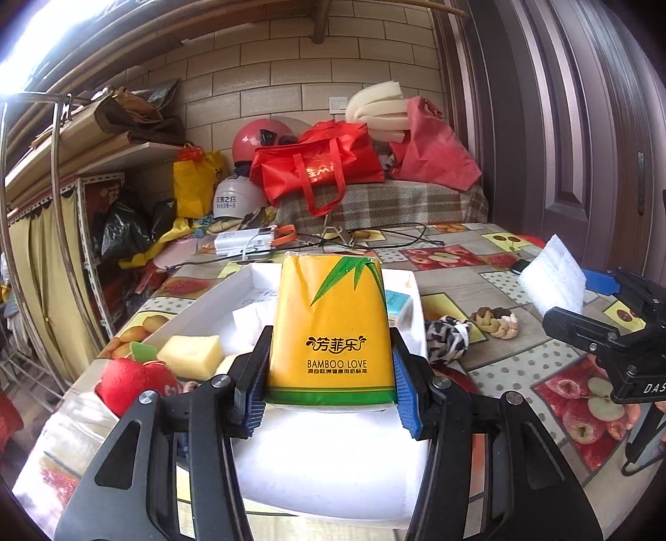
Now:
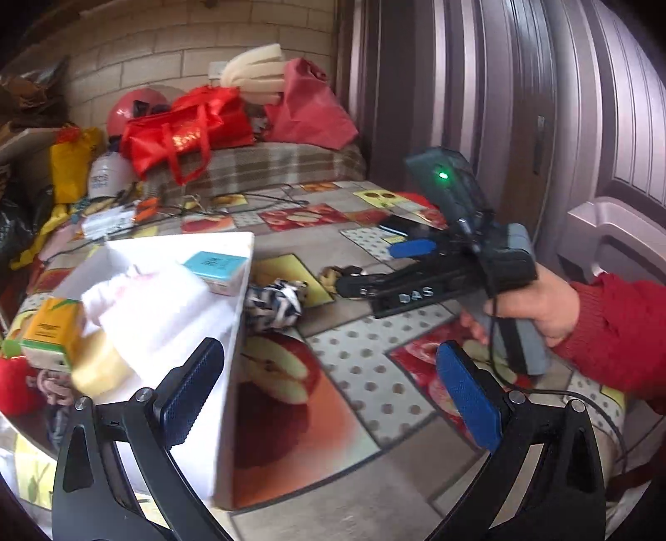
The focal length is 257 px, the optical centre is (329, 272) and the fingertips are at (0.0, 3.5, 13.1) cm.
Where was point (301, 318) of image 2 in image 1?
[465, 353]
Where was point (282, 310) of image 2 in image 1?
[454, 344]
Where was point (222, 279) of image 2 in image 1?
[392, 313]
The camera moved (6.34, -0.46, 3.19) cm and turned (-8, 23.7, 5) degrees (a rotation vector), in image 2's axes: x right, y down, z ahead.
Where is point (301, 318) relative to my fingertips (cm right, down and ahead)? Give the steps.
Match in image 1: (465, 353)
Lens distortion: too large to triangulate
Depth ~ 24.7 cm
Right of the camera = (x - centre x) * depth / focal length = (301 - 329) * 24.7 / 257 = -2.7 cm
Down from the camera = (y - centre y) * depth / focal length = (318 - 272) * 24.7 / 257 = 4.4 cm
Offset = (right, down, depth) - fingertips = (-2.7, 4.4, 24.7) - (0.0, 3.5, 13.1) = (-2.7, 0.9, 11.6) cm
Between the fingers? no
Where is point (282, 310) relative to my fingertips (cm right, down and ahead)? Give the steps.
Match in image 1: (454, 344)
Lens distortion: too large to triangulate
Depth ~ 21.4 cm
Right of the camera = (x - centre x) * depth / focal length = (282 - 329) * 21.4 / 257 = -3.9 cm
Down from the camera = (y - centre y) * depth / focal length = (310 - 272) * 21.4 / 257 = 3.2 cm
Offset = (right, down, depth) - fingertips = (-3.9, 3.2, 21.4) - (0.0, 3.5, 13.1) = (-3.9, -0.3, 8.3) cm
Between the fingers? no
